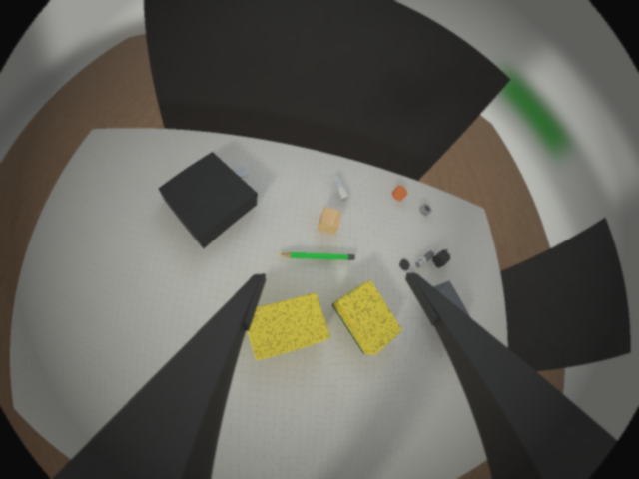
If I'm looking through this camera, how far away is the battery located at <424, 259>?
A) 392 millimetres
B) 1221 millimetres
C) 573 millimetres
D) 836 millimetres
A
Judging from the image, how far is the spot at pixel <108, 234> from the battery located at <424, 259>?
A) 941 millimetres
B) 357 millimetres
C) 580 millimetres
C
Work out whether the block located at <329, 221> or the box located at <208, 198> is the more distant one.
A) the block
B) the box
A
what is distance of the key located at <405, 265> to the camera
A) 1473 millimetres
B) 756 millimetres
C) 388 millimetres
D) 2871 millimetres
C
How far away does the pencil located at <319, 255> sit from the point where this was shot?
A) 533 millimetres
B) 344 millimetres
B
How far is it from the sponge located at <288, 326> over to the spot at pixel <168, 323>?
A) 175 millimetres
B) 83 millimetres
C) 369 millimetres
A
